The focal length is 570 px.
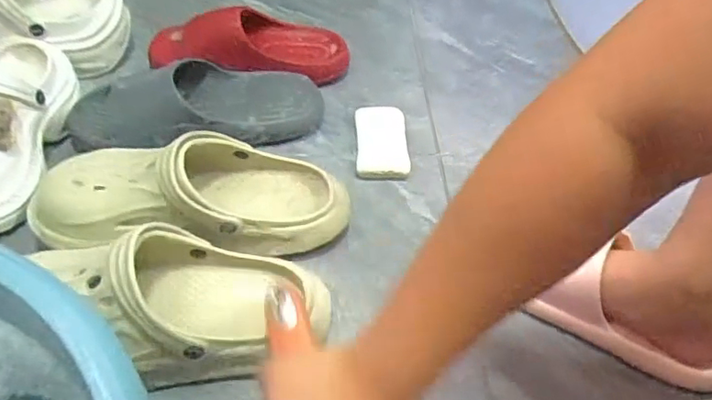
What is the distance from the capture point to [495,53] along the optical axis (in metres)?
0.82

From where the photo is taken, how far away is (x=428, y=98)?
745 mm

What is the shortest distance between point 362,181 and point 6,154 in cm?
35.7

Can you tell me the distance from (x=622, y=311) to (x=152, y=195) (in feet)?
1.40

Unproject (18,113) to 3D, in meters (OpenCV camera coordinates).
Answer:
(-0.345, -0.089, 0.584)

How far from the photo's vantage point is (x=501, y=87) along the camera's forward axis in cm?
78.2

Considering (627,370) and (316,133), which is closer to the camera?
(627,370)

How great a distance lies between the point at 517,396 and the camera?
1.623 ft

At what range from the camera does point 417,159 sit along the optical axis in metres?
0.67

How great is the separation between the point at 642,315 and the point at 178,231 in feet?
1.32

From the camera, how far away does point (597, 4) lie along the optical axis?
1284 millimetres

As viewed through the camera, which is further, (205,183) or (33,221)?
(205,183)

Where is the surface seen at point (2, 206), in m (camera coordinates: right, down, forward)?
(-0.343, 0.007, 0.555)

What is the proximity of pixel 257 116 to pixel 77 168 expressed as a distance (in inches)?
7.82

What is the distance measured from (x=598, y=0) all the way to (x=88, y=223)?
1189mm

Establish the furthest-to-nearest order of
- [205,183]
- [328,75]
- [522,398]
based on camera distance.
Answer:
1. [328,75]
2. [205,183]
3. [522,398]

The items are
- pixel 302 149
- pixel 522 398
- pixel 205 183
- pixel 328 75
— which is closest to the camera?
pixel 522 398

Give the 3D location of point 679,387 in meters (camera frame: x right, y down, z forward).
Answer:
(0.288, 0.167, 0.510)

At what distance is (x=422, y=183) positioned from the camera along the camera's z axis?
64.2cm

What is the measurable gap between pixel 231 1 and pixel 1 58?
0.35m

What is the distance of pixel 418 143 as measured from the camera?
2.234ft

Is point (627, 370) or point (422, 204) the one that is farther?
point (422, 204)

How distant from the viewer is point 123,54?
2.445ft
